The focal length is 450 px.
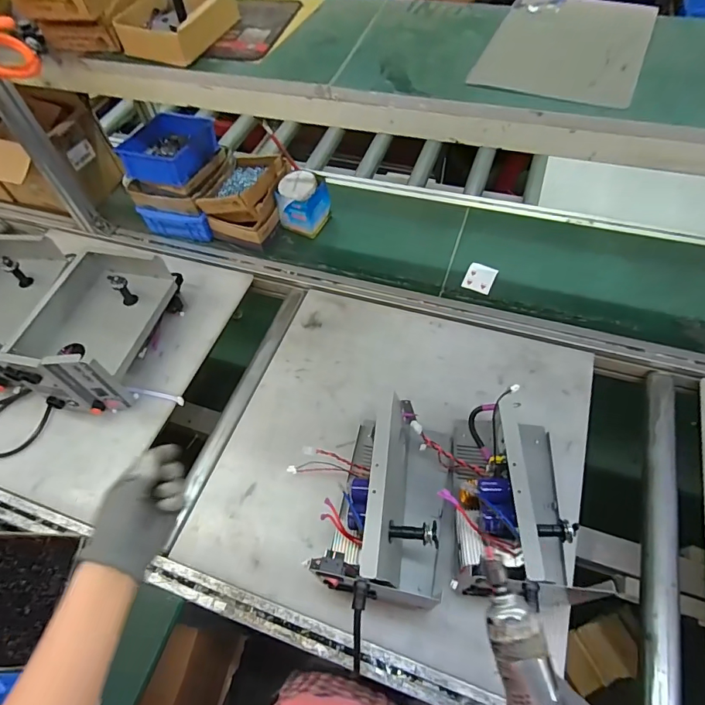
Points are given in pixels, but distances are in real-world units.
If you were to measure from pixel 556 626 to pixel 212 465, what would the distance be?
0.592 meters

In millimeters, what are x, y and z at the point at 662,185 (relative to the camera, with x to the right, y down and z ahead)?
(725, -389, 1078)

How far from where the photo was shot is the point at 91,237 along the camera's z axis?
44.38 inches

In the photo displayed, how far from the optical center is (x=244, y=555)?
68.6cm

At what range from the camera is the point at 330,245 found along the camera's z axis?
1050mm

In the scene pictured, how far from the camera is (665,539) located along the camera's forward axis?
68.4 centimetres

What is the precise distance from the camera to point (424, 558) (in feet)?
2.149

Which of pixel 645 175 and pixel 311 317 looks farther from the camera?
pixel 645 175

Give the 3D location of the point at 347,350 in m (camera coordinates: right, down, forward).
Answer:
(-0.010, -0.003, 0.875)

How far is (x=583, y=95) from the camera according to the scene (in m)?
0.601

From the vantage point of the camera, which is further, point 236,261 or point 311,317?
point 236,261

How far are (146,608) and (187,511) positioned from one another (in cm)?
15.8

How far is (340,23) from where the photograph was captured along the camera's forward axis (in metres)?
0.781

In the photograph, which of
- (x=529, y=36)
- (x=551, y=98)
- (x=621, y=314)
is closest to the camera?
(x=551, y=98)

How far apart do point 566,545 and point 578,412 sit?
9.54 inches

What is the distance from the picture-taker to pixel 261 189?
1.002 meters

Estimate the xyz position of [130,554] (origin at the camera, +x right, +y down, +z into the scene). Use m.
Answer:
(-0.215, 0.196, 0.421)

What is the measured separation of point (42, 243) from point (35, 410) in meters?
0.353

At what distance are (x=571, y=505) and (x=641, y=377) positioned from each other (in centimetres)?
33.1

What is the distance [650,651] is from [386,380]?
1.833ft

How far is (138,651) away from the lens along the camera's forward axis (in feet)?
1.952

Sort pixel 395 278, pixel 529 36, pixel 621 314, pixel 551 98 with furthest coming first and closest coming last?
pixel 395 278 → pixel 621 314 → pixel 529 36 → pixel 551 98

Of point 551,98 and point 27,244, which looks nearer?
point 551,98
